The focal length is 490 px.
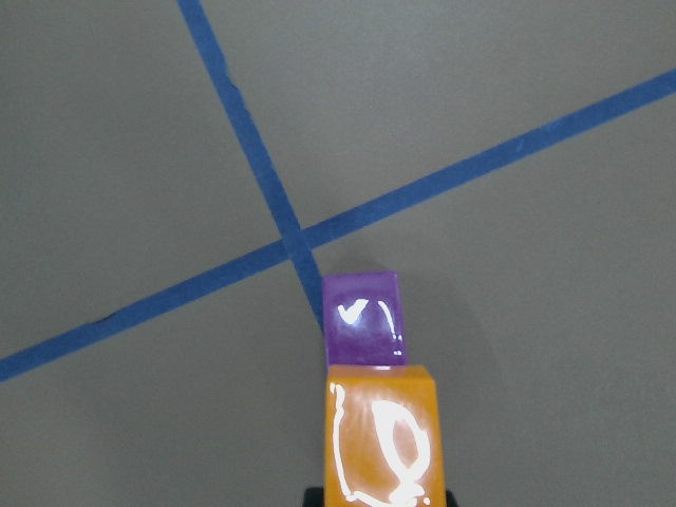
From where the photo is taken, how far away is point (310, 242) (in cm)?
22.1

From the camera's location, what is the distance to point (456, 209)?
21.8 cm

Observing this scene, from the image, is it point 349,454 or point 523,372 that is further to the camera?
point 523,372

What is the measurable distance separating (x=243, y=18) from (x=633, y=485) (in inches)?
10.66

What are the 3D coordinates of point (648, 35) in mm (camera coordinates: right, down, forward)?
(138, -97, 217)

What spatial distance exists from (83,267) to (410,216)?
0.499 feet

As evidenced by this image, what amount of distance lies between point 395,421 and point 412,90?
0.15 meters

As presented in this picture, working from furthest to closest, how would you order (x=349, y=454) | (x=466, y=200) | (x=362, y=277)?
1. (x=466, y=200)
2. (x=362, y=277)
3. (x=349, y=454)

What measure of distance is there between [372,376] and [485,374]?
3.47 inches

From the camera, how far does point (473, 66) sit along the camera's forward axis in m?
0.22

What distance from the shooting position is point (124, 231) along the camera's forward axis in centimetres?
22.6

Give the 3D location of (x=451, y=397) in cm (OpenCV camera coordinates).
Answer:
(4.9, 6.4, 21.5)

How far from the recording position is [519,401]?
0.701 ft

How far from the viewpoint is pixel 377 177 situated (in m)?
0.22

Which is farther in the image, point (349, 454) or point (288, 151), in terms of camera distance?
point (288, 151)

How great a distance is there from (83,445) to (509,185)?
0.23 metres

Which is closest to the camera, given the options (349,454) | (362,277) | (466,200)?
(349,454)

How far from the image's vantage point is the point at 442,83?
22.1 centimetres

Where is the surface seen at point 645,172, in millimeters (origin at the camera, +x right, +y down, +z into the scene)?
(135, -35, 215)

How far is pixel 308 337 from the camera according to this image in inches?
8.63

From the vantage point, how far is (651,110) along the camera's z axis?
0.21 m

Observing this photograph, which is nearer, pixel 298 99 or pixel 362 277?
pixel 362 277

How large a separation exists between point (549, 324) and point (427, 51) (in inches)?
5.28
